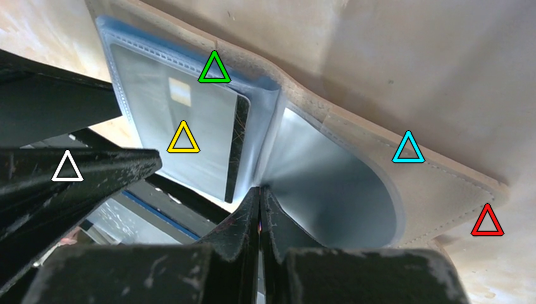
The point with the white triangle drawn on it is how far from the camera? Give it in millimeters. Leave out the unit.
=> 87
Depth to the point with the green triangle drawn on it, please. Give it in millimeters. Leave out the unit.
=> 91
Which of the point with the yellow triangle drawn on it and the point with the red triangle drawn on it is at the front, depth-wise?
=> point with the red triangle drawn on it
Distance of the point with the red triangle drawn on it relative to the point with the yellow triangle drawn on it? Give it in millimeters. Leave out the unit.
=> 122
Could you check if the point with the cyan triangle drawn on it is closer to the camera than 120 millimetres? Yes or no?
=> Yes
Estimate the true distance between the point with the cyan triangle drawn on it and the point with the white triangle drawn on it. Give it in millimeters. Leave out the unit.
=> 108
